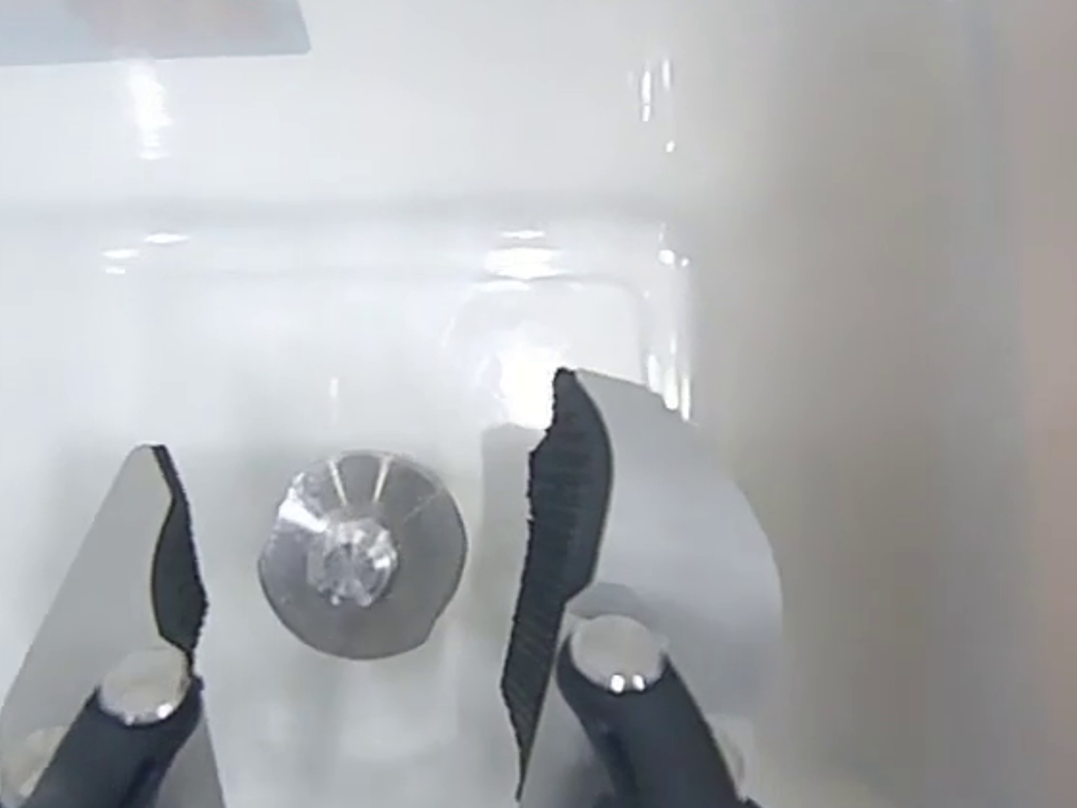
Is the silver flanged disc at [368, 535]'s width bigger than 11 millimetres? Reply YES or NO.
YES

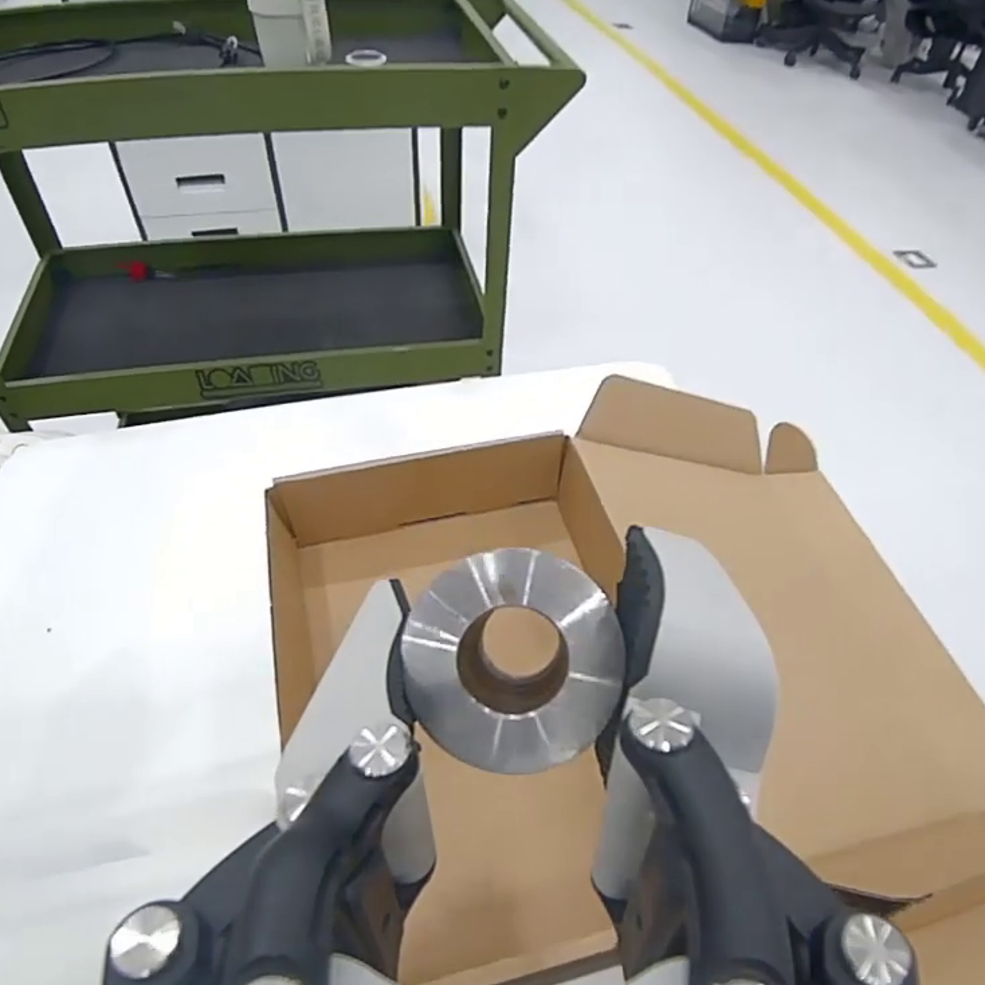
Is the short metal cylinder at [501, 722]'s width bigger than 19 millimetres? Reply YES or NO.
YES

